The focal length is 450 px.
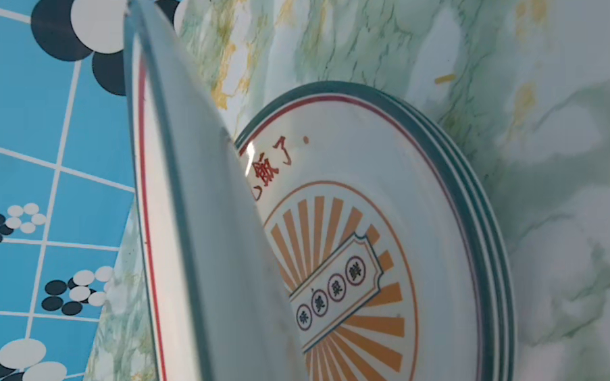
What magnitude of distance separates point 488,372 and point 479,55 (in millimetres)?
118

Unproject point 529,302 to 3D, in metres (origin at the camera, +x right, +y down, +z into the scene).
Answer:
(0.081, 0.039, 0.162)

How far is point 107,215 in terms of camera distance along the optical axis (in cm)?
54.0

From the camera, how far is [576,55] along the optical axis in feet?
0.531

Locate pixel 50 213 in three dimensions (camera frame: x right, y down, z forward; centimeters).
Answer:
(-28.7, 2.6, 50.6)

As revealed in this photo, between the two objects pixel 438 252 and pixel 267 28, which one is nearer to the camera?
pixel 438 252

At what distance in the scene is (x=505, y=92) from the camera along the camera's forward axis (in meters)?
0.180

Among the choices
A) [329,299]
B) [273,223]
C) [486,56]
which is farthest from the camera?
[273,223]

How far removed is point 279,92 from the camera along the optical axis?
29.6 centimetres

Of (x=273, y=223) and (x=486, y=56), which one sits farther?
(x=273, y=223)

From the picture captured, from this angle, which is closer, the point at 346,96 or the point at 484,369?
the point at 484,369

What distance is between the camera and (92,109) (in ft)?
1.550

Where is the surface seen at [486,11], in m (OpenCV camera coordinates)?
(0.072, -0.066, 0.191)

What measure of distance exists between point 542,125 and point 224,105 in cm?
23.5

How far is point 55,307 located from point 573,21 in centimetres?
61.7

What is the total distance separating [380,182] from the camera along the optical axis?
0.193 metres

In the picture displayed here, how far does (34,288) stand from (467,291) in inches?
22.14

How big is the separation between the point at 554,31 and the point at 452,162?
0.199 ft

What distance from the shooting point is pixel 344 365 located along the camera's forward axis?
20.3 centimetres

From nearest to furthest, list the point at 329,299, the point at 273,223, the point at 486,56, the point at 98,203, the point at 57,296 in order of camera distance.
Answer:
the point at 486,56 → the point at 329,299 → the point at 273,223 → the point at 98,203 → the point at 57,296

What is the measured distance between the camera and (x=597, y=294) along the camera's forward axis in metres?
0.146

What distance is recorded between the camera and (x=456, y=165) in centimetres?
15.5

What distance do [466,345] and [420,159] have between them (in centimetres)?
6.2
